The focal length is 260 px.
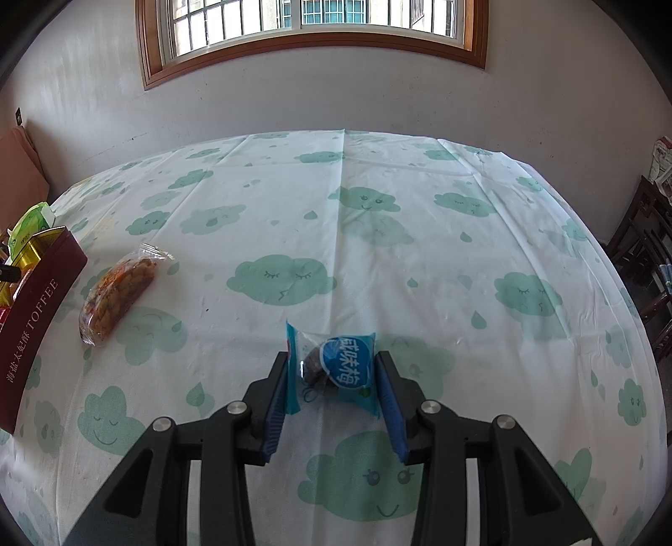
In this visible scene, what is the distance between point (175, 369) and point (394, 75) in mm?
1133

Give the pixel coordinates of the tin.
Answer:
(39, 303)

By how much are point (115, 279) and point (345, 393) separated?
0.585 feet

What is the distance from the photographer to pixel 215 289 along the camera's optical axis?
16.3cm

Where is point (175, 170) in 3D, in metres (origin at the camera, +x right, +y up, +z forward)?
(-0.248, 0.191, 0.326)

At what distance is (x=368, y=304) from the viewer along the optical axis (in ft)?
0.505

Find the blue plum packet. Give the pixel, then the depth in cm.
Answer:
[342,368], 10.3 cm

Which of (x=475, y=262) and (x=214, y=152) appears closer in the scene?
(x=475, y=262)

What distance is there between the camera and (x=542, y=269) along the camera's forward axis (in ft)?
0.567

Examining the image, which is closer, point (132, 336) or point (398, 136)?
point (132, 336)

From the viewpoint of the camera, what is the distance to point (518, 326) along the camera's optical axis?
13.8 cm

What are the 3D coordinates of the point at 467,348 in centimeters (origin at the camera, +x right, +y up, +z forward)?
(7.9, -3.4, 13.2)

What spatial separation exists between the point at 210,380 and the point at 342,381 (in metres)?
0.074

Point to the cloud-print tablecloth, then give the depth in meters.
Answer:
[420,252], 0.184 meters

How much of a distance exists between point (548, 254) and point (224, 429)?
28.6 cm

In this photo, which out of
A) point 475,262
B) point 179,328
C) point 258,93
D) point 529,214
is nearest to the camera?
point 179,328

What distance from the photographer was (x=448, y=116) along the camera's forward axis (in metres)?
0.824

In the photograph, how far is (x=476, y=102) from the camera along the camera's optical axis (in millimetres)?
741

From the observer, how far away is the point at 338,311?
0.151 m

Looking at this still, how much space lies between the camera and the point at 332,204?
22.6 centimetres
